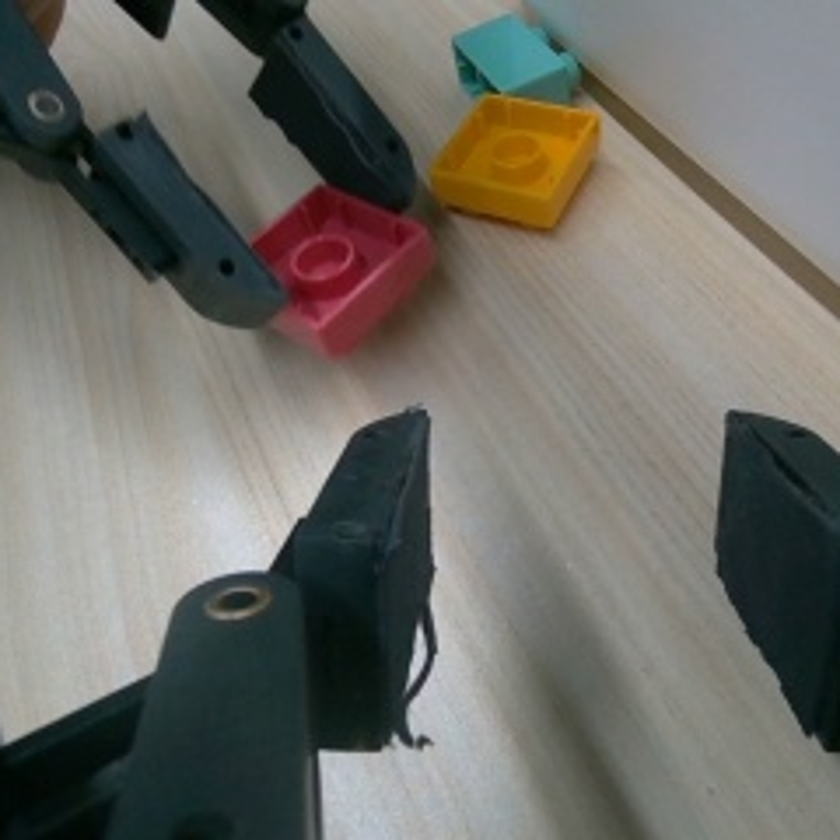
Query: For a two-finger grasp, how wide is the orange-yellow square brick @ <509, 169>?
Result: 0.03 m
